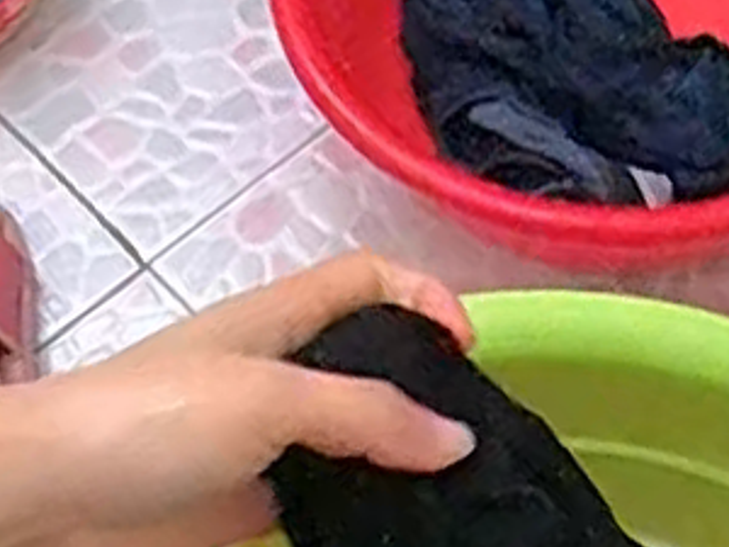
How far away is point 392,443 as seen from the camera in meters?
0.384

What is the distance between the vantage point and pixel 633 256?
0.701 metres

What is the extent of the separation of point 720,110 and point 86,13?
417 millimetres

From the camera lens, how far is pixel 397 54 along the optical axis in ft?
2.749

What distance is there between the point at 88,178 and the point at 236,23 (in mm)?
137

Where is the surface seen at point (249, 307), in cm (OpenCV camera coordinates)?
(-3.2, 1.0, 40.3)

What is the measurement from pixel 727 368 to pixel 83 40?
50.7 cm

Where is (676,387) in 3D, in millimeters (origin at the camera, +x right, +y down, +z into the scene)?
(132, 48, 599)

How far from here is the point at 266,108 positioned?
0.894 m

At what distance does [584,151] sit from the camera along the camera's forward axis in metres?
0.783

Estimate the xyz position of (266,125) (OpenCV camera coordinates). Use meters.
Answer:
(-0.059, -0.090, 0.888)

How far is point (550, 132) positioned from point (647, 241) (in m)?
0.125

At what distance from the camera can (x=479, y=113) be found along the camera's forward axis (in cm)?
81.1

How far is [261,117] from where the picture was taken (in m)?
0.891

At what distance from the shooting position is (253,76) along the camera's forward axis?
0.906m

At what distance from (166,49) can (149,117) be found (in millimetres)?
50

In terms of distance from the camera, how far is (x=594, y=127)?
78.2 cm
